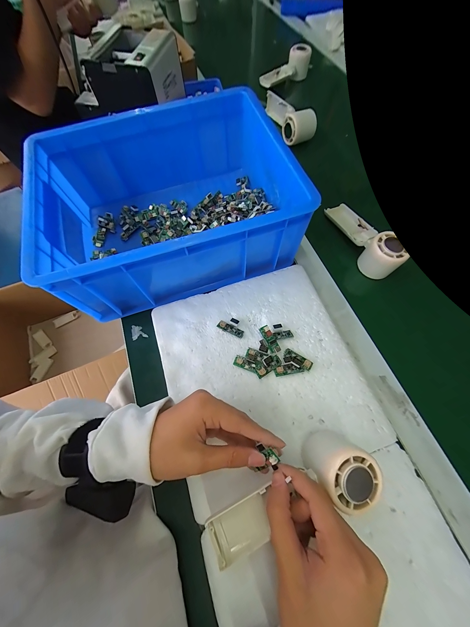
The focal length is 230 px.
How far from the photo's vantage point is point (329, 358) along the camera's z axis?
308 millimetres

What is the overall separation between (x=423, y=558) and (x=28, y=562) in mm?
356

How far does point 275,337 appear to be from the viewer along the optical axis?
313 mm

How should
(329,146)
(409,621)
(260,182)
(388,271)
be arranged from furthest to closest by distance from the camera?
1. (329,146)
2. (260,182)
3. (388,271)
4. (409,621)

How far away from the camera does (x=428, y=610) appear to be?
215 millimetres

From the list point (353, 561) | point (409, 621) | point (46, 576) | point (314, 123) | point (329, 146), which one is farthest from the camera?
point (329, 146)

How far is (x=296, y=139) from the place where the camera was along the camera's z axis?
48.8cm

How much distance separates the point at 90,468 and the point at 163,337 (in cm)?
16.4

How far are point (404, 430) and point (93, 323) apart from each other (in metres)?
1.199

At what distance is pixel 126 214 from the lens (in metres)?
0.406

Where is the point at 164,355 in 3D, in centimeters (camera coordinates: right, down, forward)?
(-10.0, 5.9, 32.0)

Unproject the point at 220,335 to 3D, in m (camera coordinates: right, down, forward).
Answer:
(-0.021, 0.031, 0.325)

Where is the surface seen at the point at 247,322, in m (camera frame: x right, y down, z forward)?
(0.019, 0.013, 0.335)

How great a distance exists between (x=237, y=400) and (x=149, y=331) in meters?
0.164

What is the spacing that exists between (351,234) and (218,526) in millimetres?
431

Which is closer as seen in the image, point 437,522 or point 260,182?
point 437,522

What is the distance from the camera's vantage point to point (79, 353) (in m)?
1.023

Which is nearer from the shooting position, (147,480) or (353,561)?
(353,561)

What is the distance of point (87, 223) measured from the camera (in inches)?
15.72

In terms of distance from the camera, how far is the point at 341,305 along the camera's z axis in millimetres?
355

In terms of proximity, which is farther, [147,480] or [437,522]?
[437,522]

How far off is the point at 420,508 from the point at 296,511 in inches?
6.22

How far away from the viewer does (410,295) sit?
44.6 cm
